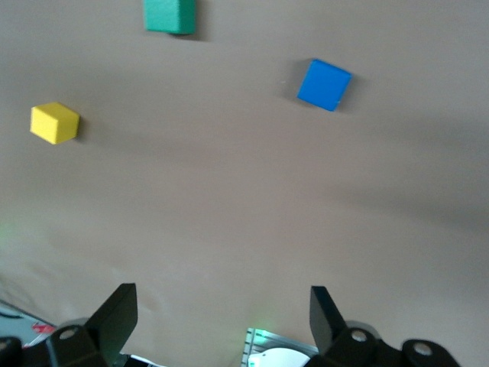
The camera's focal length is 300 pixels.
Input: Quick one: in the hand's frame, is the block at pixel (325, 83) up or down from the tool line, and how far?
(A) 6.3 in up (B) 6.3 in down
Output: A
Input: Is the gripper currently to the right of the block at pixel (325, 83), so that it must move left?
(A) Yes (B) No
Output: B
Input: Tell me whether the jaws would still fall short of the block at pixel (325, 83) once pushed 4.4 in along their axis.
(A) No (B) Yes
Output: B
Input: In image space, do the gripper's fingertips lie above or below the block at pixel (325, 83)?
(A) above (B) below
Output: B
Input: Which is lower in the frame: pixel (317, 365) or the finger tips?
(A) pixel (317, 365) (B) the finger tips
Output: A
